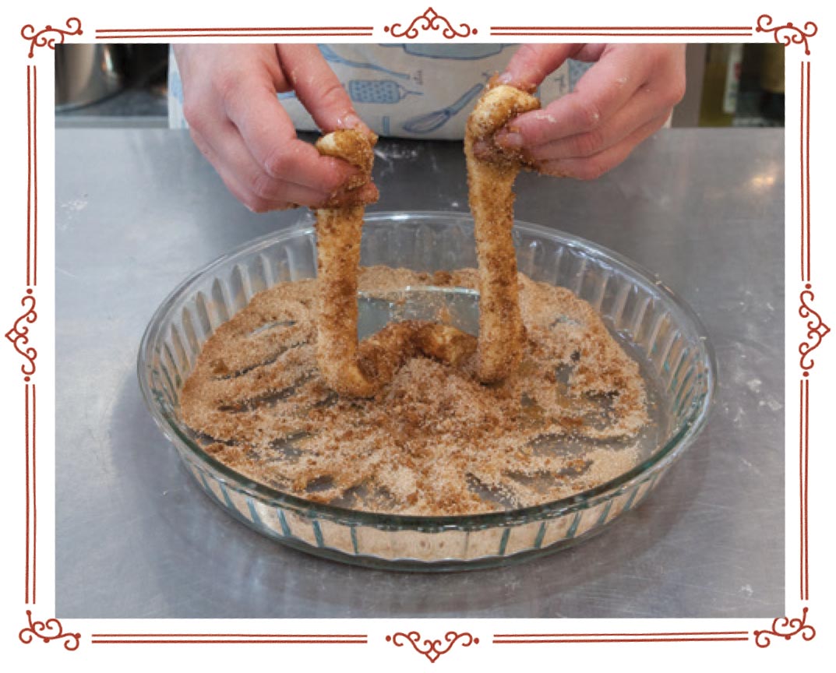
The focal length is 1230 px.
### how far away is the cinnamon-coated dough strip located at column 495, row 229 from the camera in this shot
58.5 centimetres

